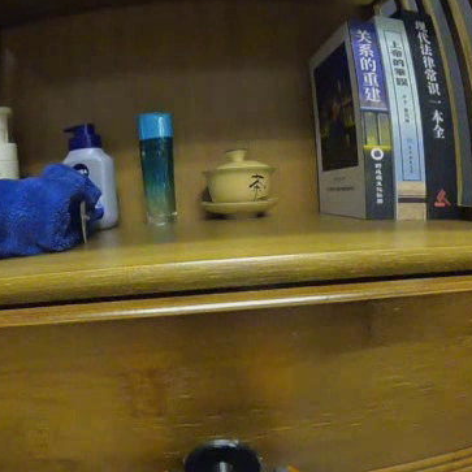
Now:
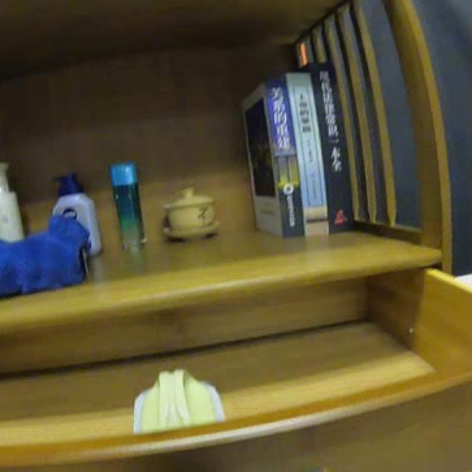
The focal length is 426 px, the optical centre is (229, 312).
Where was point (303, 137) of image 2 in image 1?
[397, 91]
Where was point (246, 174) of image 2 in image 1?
[312, 145]
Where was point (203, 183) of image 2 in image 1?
[257, 149]
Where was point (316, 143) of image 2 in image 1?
[414, 101]
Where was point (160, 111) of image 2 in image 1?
[209, 62]
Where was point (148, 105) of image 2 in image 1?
[195, 56]
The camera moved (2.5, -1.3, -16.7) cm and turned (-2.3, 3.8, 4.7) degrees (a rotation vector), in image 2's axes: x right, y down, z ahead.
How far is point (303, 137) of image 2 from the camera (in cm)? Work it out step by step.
Match in image 1: (397, 91)
Lens distortion: too large to triangulate
Depth ≈ 50.6 cm
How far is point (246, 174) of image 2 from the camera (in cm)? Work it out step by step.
Match in image 1: (312, 145)
Lens distortion: too large to triangulate
Depth ≈ 68.1 cm
